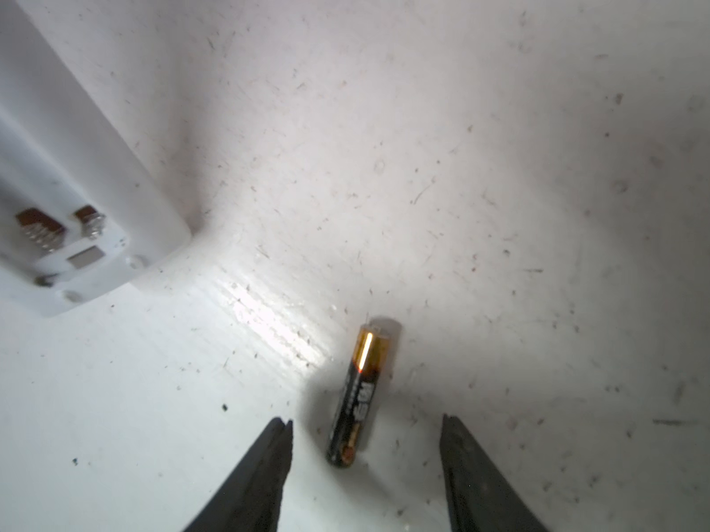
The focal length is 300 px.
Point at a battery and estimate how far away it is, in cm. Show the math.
Location: (371, 346)
Opposite edges: (336, 466), (377, 327)
Size in the image = sqrt((377 - 336)^2 + (466 - 327)^2) = 145 px
Real size: about 4.7 cm
Depth = focal length * real size / size in the image = 300 * 4.7 / 145 = 9.7 cm
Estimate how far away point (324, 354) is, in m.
0.104
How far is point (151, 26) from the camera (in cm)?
11.0
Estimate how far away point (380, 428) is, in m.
0.102
